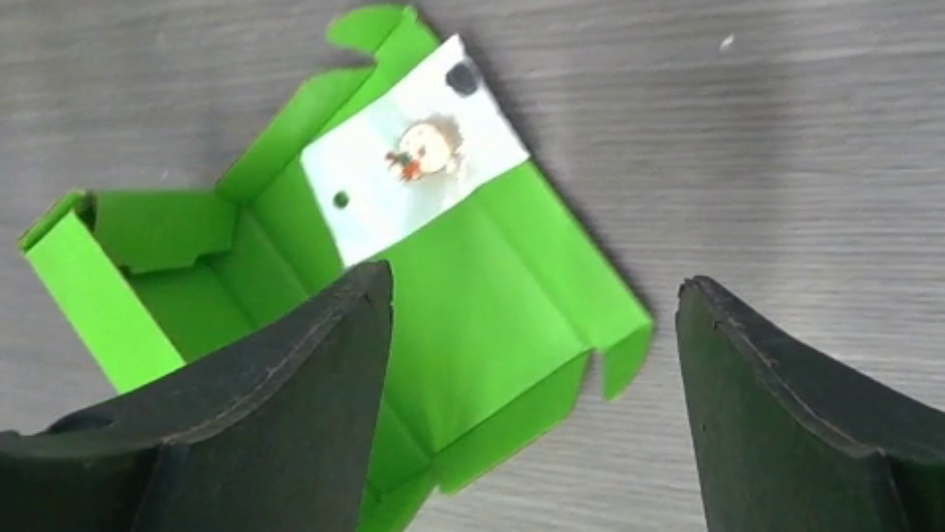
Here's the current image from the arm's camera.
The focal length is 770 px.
Compared with the bright green paper box located at (160, 278), which side is the white paper slip on in the image, left or right? right
If the gripper moves 20 millimeters straight forward, do its fingertips undershoot the position level with the bright green paper box located at (160, 278)? Yes.
With the white paper slip as the fixed target, is the bright green paper box located at (160, 278) moved down or up in the image? up
